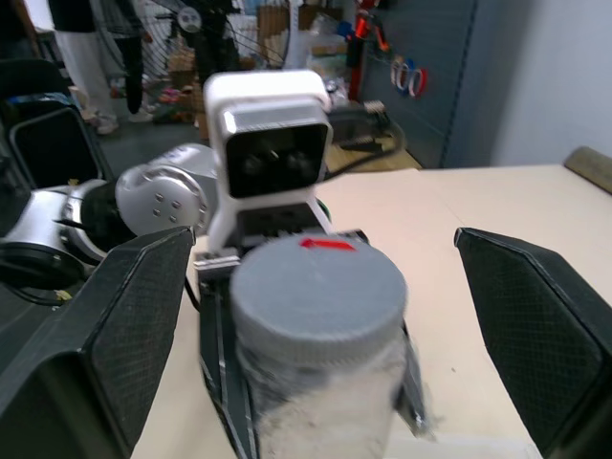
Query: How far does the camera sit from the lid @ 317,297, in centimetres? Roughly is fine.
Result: 9 cm, roughly.
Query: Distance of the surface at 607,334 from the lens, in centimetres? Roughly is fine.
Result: Looks like 6 cm.
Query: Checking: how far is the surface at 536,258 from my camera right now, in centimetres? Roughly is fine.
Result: 7 cm, roughly.
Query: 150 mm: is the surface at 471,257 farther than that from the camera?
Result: no
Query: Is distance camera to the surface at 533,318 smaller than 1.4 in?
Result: no
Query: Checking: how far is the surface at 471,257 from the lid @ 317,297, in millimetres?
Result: Best guess: 40 mm.
